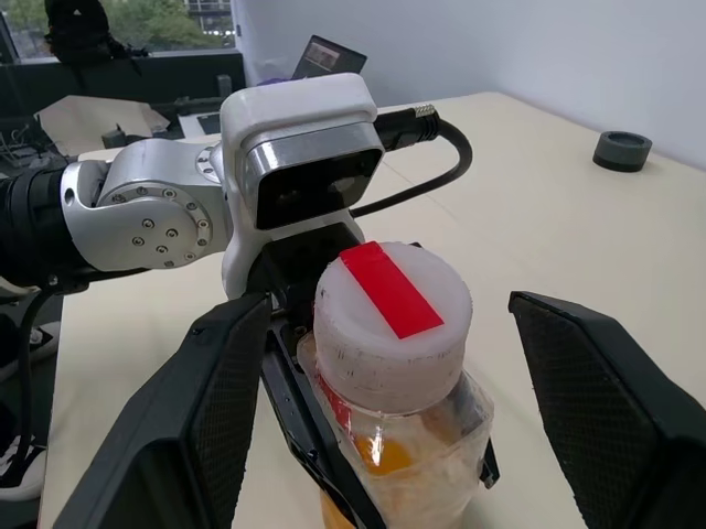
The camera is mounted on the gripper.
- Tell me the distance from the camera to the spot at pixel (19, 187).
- approx. 0.195 m
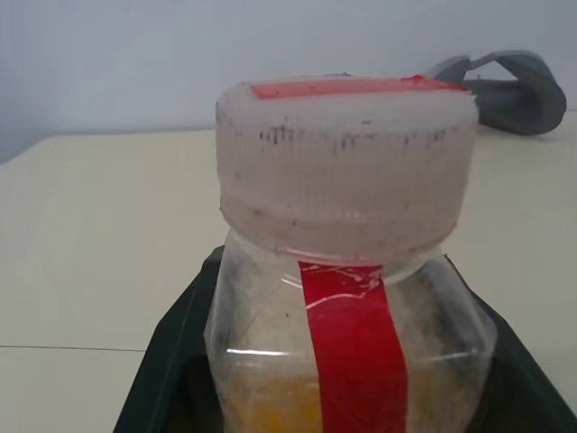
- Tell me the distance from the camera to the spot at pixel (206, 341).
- approx. 0.062 m
